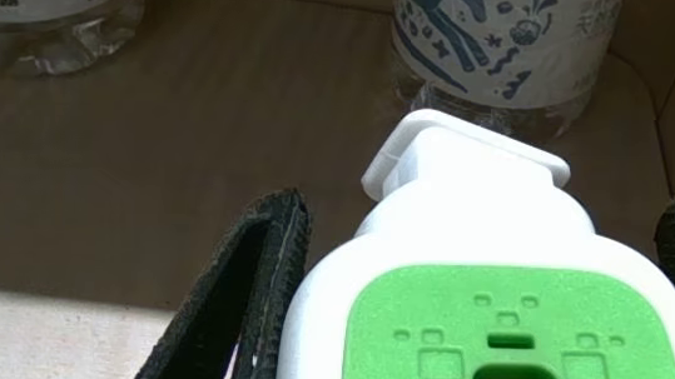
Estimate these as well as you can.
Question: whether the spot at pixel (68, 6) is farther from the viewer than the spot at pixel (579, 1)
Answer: yep

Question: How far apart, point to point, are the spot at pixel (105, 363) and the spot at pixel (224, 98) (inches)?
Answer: 4.0 inches

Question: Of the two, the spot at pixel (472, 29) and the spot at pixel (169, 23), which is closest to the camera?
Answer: the spot at pixel (472, 29)

